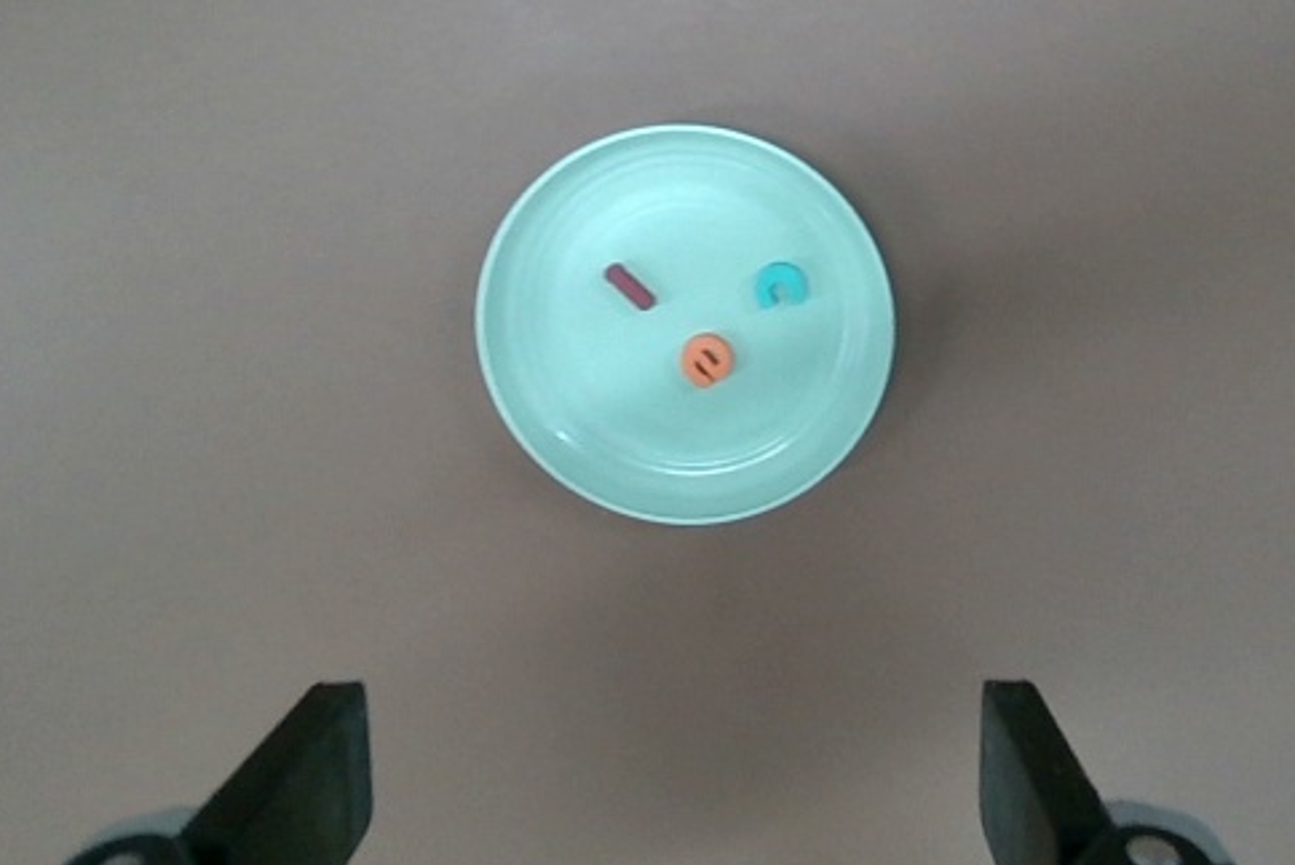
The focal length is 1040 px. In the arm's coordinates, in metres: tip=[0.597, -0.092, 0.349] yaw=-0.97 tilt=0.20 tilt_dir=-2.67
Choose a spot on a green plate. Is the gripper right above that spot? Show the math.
Green plate: at (702, 207)
Spot straight below the gripper: (739, 237)
Gap right in the picture ≈ -0.017 m
Gap up in the picture ≈ 0.014 m
Picture right, in the arm's axes = (cos(yaw), sin(yaw)) = (cos(-0.97), sin(-0.97)) = (0.565, -0.825)
Picture up, in the arm's axes = (-sin(yaw), cos(yaw)) = (0.825, 0.565)
Move = gap right × picture right + gap up × picture up = -0.017 × (0.565, -0.825) + 0.014 × (0.825, 0.565) = (0.002, 0.022) m
Target = tip + move = (0.597, -0.092) + (0.002, 0.022) = (0.599, -0.070) m
Length of the move = √(0.002² + 0.022²) = 0.022 m
Lined up (within 0.02 m)? 0.022 ≥ 0.02, so no
